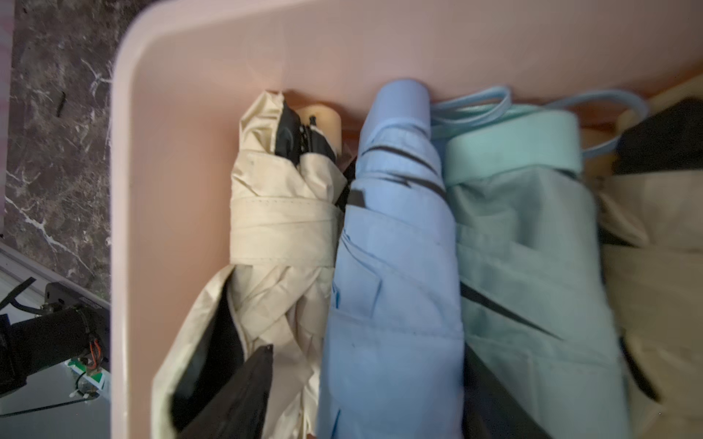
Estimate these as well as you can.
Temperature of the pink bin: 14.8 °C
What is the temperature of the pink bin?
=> The pink bin's temperature is 14.8 °C.
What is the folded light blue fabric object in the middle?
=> A folded umbrella
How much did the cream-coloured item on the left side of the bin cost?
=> The photo doesn't show its price, so I can't tell.
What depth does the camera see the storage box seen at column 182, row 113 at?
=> About 0.120 metres.
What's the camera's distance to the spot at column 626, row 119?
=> About 0.108 metres.
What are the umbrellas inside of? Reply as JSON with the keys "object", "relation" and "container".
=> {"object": "umbrellas", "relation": "in", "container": "pale pink plastic bin"}
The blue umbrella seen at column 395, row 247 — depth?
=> About 0.085 metres.
